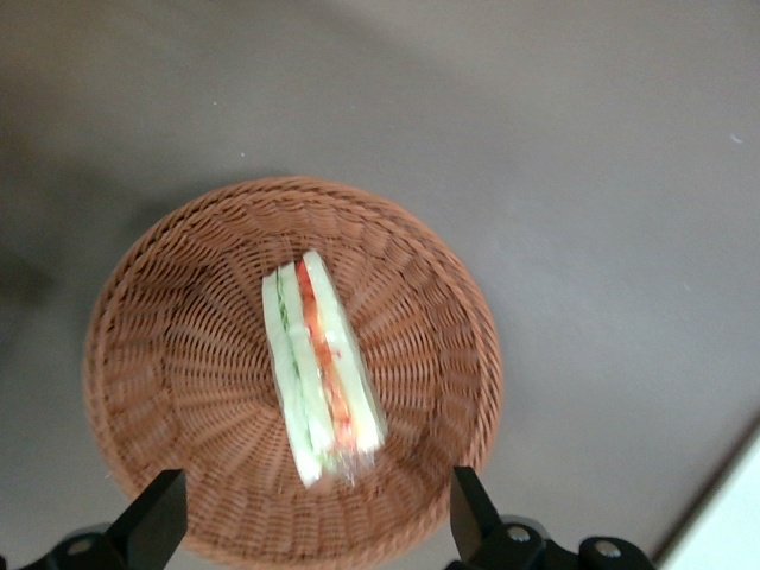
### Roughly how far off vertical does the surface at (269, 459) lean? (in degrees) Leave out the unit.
87

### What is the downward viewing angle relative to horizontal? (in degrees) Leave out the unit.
83

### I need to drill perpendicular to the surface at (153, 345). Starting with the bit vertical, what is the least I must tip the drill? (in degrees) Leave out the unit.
57

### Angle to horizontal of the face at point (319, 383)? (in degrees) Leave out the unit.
41

